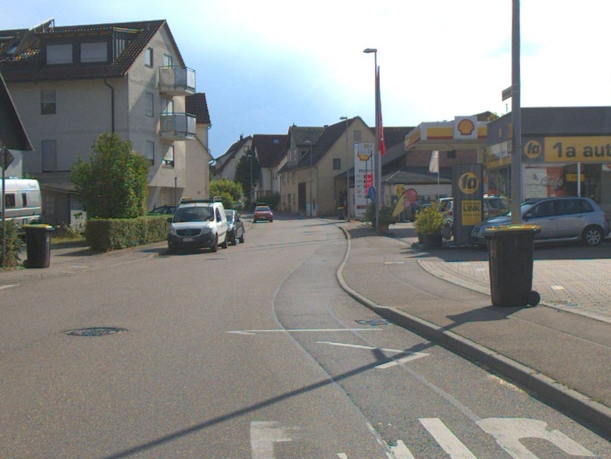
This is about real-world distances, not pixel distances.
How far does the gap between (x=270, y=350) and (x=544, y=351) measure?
9.23ft

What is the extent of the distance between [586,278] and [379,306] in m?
4.45

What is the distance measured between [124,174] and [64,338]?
26.0m

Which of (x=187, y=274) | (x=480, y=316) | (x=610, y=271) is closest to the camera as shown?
(x=480, y=316)

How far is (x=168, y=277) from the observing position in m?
19.5

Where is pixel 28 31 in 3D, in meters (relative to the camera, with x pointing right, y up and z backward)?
(-17.99, 12.21, -57.76)

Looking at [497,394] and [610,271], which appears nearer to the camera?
[497,394]

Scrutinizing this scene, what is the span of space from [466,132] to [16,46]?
28.6m

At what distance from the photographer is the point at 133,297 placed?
49.9 ft

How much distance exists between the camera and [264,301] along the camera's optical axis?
14.4 metres

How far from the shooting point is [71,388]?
7581 millimetres

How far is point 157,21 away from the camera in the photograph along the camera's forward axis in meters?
55.7

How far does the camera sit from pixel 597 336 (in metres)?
9.33

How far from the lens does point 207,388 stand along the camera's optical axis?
7.54 m

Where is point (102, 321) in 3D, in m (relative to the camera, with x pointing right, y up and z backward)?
(-2.72, -1.17, -12.00)

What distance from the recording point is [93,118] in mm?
51449

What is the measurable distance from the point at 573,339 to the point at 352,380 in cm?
267

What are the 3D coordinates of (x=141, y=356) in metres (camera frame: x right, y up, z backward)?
(-1.66, -1.23, -9.13)

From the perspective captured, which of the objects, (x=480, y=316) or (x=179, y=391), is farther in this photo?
(x=480, y=316)

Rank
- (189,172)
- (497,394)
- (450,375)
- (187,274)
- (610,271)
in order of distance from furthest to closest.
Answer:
1. (189,172)
2. (187,274)
3. (610,271)
4. (450,375)
5. (497,394)

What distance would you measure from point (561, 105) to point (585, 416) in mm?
24188

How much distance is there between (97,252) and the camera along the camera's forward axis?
30480 millimetres

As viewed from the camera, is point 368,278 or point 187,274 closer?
point 368,278
